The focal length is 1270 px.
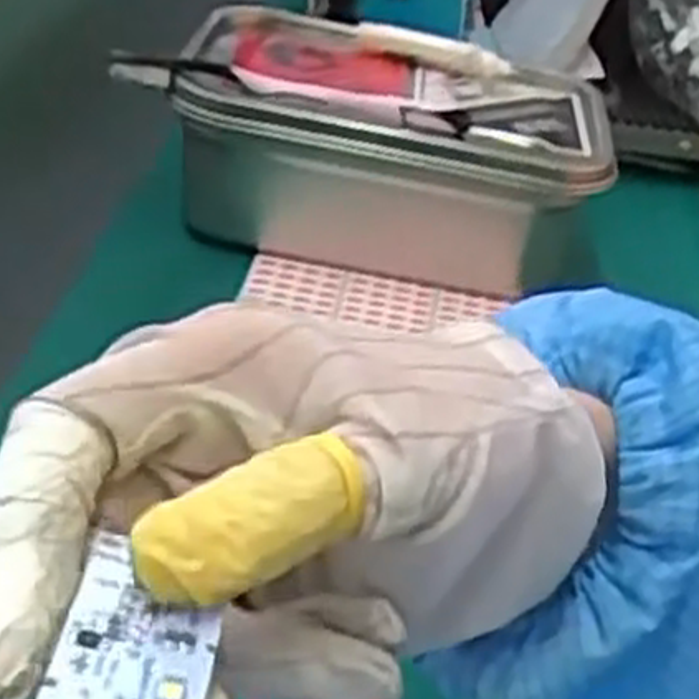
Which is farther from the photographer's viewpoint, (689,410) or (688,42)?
(688,42)

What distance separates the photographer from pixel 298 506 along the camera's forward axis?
0.703ft

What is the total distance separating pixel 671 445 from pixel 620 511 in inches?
0.74

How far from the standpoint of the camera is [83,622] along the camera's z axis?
0.664ft

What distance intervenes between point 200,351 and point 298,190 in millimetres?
441

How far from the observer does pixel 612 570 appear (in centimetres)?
29.1

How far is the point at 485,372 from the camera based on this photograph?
0.26 meters

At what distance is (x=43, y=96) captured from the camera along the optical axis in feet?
2.26

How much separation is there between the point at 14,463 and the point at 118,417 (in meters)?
0.02

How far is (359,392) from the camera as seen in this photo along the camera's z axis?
0.23 m

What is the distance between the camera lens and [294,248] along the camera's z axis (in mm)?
704

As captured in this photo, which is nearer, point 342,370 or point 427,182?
point 342,370

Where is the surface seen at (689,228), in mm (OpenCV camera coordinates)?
(224, -79, 829)

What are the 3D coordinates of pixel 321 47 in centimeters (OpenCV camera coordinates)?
(-1.6, -17.7, 74.8)

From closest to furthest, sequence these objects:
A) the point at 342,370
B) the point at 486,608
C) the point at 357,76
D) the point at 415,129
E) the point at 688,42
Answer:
the point at 342,370 → the point at 486,608 → the point at 415,129 → the point at 357,76 → the point at 688,42

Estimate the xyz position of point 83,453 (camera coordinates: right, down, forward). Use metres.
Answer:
(-0.045, 0.018, 0.221)

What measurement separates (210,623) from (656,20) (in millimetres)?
777

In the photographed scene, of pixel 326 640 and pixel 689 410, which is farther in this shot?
pixel 689 410

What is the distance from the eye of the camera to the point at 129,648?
0.660 feet

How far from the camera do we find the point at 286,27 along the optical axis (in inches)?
29.72

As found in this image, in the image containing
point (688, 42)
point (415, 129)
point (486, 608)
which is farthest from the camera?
point (688, 42)

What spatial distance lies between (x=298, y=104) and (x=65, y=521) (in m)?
0.47

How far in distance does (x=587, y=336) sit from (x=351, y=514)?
116 millimetres
